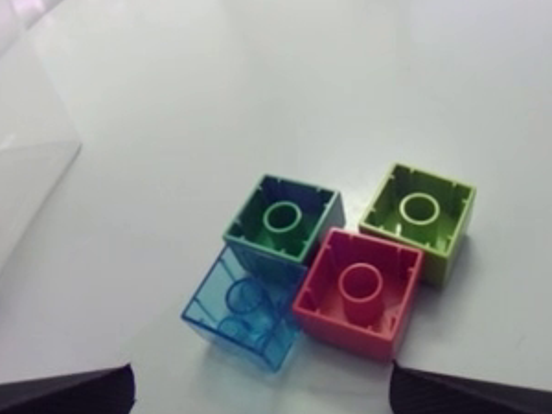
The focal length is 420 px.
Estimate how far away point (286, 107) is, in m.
0.211
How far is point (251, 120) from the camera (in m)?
0.213
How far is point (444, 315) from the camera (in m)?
0.131
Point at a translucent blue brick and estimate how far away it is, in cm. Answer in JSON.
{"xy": [238, 315], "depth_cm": 13.9}
